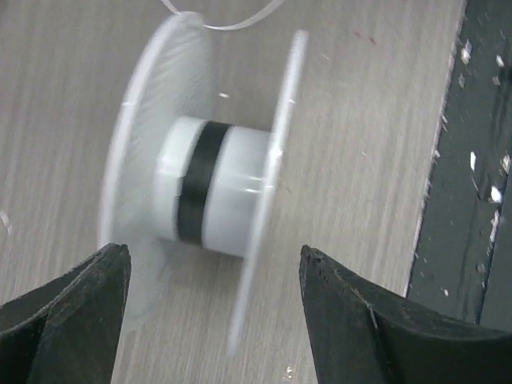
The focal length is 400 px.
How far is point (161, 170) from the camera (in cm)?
21.9
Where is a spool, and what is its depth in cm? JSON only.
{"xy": [191, 179], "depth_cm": 22.1}
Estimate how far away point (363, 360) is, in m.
0.09
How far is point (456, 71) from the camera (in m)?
0.34
